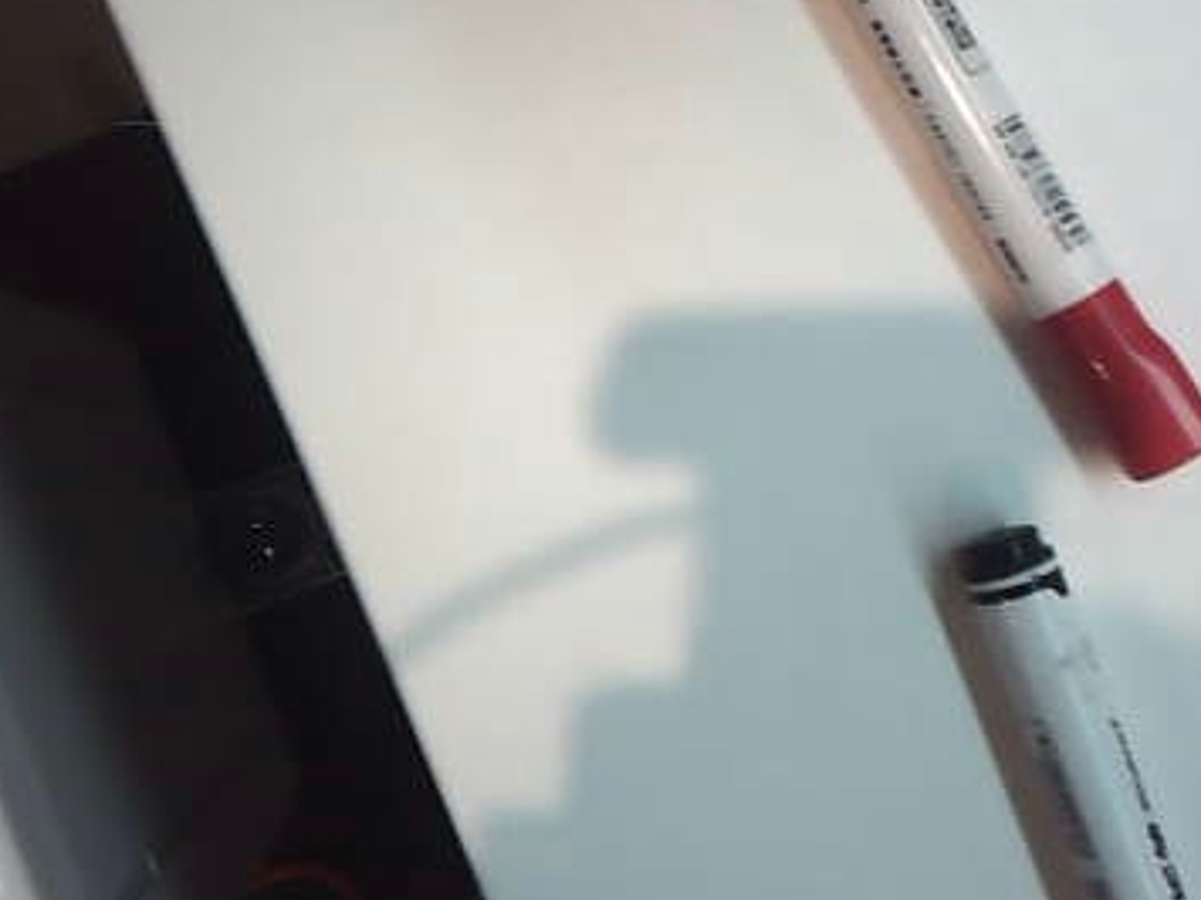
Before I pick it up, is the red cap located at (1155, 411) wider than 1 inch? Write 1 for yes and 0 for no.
0

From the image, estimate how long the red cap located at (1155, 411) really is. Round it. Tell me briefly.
close to 1 inch

